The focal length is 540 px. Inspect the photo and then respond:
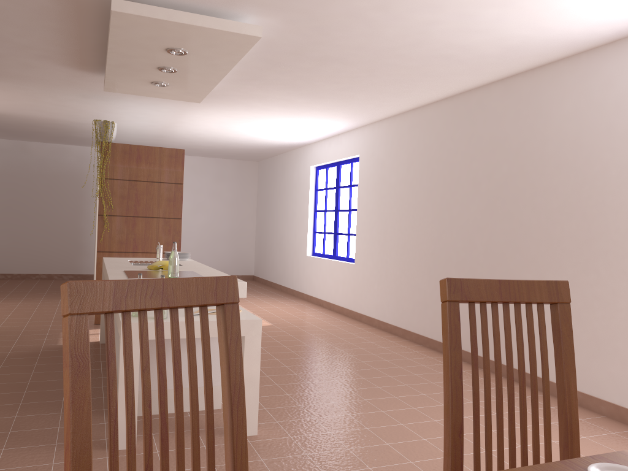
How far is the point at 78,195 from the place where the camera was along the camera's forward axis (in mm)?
10174

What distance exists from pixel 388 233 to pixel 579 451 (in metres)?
5.08

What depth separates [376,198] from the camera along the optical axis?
21.8ft

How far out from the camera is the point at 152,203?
613 centimetres

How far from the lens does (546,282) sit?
1.35 metres

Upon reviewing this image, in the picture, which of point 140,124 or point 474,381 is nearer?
point 474,381

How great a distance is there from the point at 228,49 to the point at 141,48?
0.61 m

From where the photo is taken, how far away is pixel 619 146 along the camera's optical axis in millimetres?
3592

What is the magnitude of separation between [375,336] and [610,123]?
127 inches

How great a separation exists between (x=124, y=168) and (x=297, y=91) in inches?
84.5

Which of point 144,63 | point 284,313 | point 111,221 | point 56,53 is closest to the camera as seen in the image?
point 144,63

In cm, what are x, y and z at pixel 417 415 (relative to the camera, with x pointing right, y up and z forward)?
(66, -114, 346)

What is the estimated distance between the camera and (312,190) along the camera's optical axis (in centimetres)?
872

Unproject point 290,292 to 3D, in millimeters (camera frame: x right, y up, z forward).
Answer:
(-405, -984, 9337)

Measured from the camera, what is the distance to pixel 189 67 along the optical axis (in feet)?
13.7

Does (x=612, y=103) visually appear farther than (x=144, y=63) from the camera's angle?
No

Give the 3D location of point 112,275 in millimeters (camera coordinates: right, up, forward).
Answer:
(-1303, -260, 3517)

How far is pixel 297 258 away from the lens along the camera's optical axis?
9120mm

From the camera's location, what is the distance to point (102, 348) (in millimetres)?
4893

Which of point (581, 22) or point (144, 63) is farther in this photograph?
point (144, 63)

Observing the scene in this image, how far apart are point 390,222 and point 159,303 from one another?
17.9 ft

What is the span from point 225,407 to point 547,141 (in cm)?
381

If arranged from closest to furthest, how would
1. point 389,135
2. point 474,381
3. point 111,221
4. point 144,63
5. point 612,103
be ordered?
point 474,381, point 612,103, point 144,63, point 111,221, point 389,135
